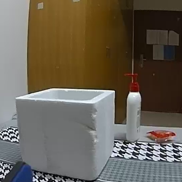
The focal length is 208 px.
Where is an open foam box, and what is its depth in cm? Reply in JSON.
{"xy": [63, 134], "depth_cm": 38.3}
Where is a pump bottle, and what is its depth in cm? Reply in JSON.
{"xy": [133, 114], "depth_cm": 59.5}
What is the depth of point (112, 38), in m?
2.491
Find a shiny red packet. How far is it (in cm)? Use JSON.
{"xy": [161, 135], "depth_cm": 60.3}
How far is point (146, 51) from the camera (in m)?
3.989
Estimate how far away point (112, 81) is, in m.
2.590
